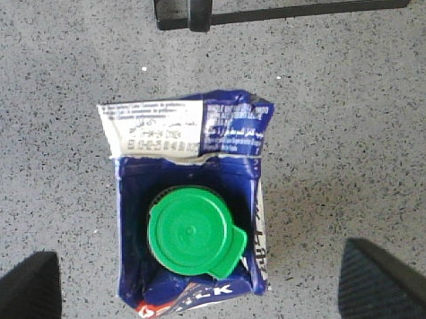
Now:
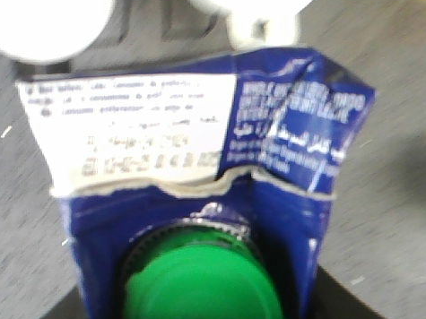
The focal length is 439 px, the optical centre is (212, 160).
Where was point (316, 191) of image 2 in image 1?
moved
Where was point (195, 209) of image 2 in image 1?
moved
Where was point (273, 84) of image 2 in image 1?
moved
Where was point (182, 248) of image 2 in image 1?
moved
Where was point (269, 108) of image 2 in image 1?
moved
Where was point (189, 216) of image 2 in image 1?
moved
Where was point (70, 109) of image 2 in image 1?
moved
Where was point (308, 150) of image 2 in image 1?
moved
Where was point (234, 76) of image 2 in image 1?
moved
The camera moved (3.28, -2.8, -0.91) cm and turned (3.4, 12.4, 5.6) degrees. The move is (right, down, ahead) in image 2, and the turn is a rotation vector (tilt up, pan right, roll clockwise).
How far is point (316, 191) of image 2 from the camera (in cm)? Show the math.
In image 1: it moved, so can't triangulate
Depth by eye ≈ 7.9 cm
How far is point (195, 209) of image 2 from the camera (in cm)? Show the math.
In image 1: it moved, so can't triangulate
Depth by eye ≈ 8.4 cm
